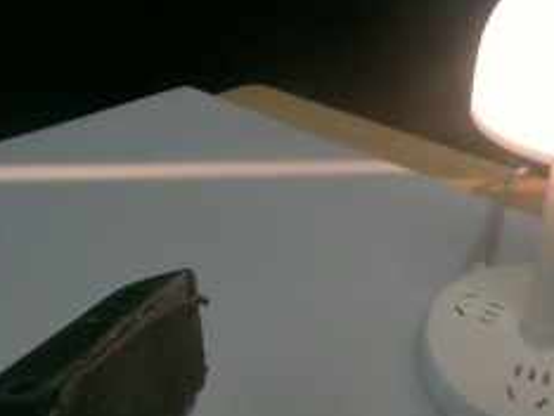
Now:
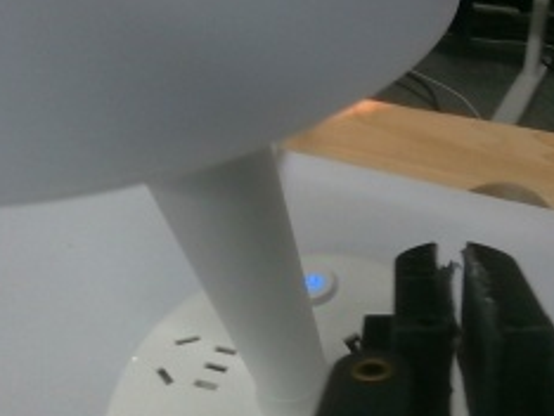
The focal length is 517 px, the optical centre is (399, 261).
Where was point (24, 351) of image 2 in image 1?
[342, 288]
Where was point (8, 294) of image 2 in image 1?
[327, 255]
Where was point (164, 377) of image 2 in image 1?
[458, 311]
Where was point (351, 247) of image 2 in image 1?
out of view
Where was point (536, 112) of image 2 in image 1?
out of view
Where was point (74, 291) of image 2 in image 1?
[368, 262]
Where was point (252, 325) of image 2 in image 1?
out of view
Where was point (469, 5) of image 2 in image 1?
out of view
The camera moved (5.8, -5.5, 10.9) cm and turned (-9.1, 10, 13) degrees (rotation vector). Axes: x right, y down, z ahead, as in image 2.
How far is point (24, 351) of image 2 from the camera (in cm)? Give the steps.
Same point in image 1: (342, 288)
Lens distortion: small
Without the rotation = (342, 288) rotated by (9.1, -10, -13) degrees = (247, 229)
Disparity in x = 247 - 24 = 223 px
Pixels from centre = 247 - 399 = -152 px
Depth = (focal length × move right - pixels from centre × move ahead) / disparity = (517 × 5.8 - (-152) × 10.9) / 223 = (2998.6 - (-1656.8)) / 223 = 4655.4 / 223 = 20.9 cm
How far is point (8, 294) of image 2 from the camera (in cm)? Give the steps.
Same point in image 1: (327, 255)
Lens distortion: small
Without the rotation = (327, 255) rotated by (9.1, -10, -13) degrees = (222, 199)
Disparity in x = 222 - 8 = 214 px
Pixels from centre = 222 - 399 = -177 px
Depth = (focal length × move right - pixels from centre × move ahead) / disparity = (517 × 5.8 - (-177) × 10.9) / 214 = (2998.6 - (-1929.3)) / 214 = 4927.9 / 214 = 23.0 cm
